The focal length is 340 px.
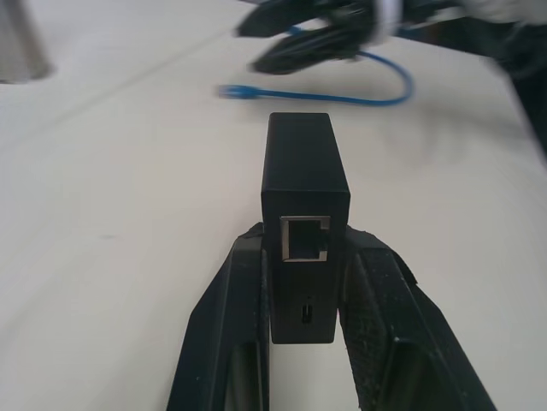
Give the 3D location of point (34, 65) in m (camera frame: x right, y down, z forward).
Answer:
(-0.214, -0.127, 0.299)

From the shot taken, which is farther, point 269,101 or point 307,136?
point 269,101

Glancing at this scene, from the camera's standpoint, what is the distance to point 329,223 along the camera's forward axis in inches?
3.02

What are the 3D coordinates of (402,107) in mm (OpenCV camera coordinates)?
(132, -101, 342)

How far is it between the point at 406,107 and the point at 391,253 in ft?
1.023

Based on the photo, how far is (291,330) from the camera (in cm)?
9.4

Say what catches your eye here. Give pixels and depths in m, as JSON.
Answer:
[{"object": "small black box", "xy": [302, 201], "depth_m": 0.075}]

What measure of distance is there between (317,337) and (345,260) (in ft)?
0.093

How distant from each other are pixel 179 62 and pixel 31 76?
13.4 cm

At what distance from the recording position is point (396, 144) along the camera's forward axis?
28.8 centimetres

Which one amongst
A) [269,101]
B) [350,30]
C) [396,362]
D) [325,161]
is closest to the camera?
[396,362]

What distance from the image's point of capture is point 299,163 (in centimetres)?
8.3

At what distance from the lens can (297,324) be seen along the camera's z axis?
9.2 centimetres

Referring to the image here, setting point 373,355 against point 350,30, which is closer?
point 373,355

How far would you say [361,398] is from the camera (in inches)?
2.89

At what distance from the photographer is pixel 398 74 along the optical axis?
1.319 ft

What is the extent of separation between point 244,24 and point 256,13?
13mm

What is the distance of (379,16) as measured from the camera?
23.1cm
